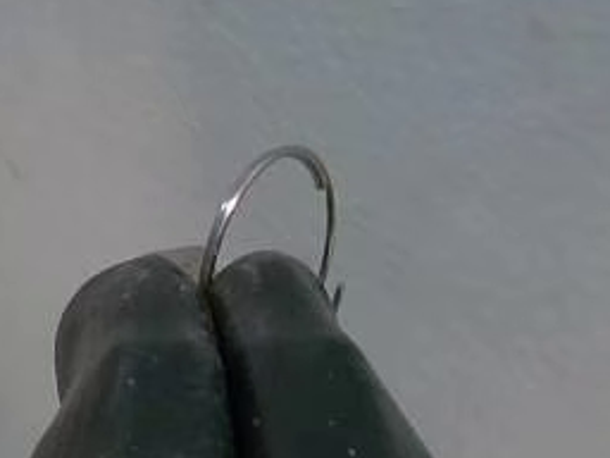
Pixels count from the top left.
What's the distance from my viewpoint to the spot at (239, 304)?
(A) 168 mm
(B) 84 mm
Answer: B
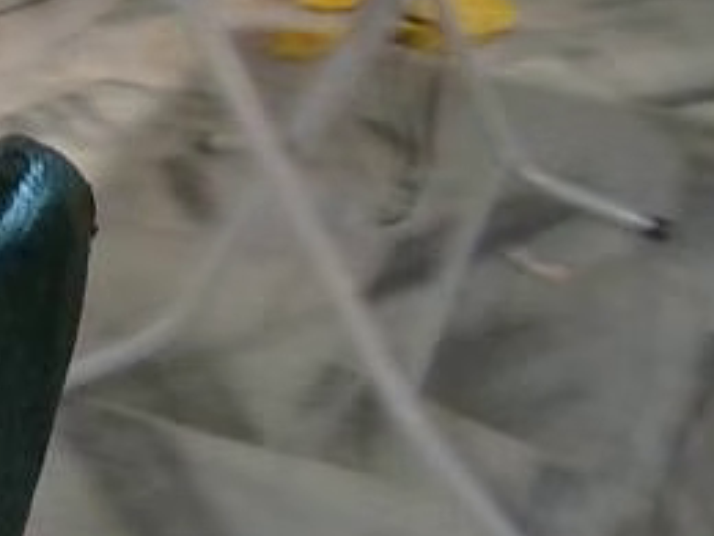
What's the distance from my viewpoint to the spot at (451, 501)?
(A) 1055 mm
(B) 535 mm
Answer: A
